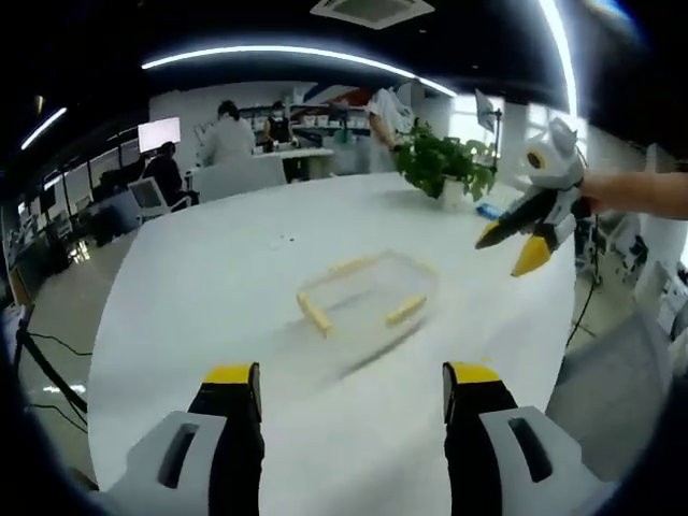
Prompt: What's the z-distance of the spot at pixel (458, 319) from the camera in centimetres? Return JSON.
Response: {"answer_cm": 31.5}

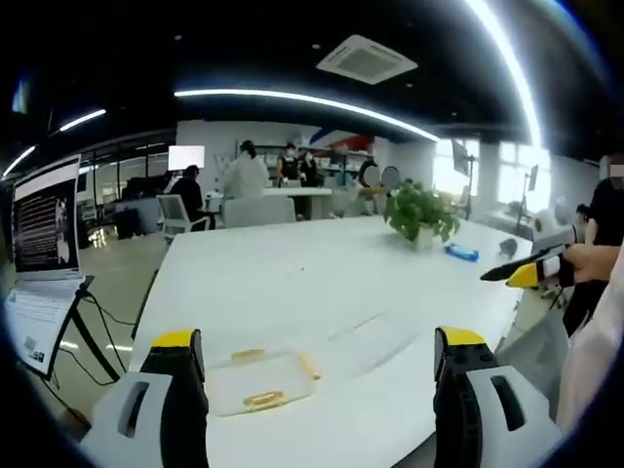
Prompt: What's the z-distance of the spot at pixel (482, 239) from the camera in centimetres? Return JSON.
Response: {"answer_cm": 110.3}

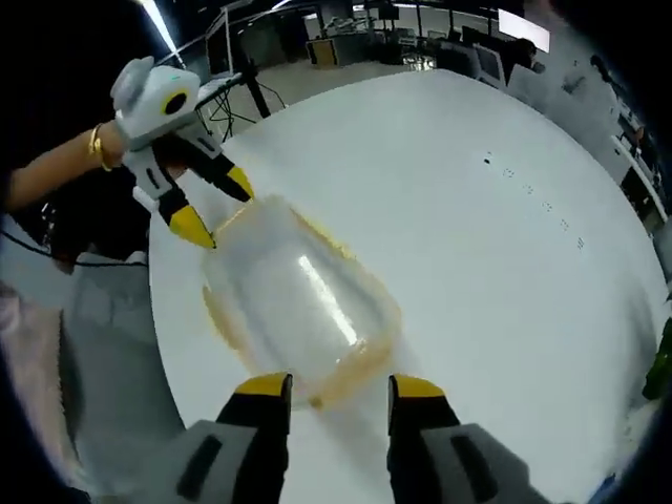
Prompt: What's the z-distance of the spot at pixel (302, 240) from the camera in centimetres? Return JSON.
Response: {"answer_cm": 25.9}

